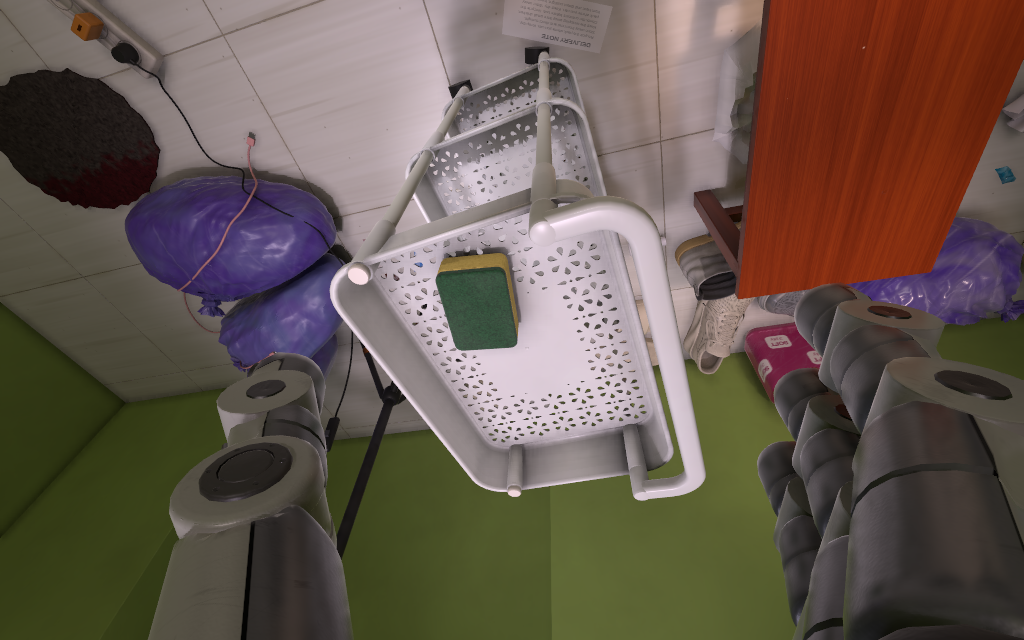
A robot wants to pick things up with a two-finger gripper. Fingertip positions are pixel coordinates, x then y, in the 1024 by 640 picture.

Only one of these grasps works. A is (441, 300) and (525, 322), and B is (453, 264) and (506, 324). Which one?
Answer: A

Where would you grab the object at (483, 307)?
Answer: [[432, 282], [518, 259]]

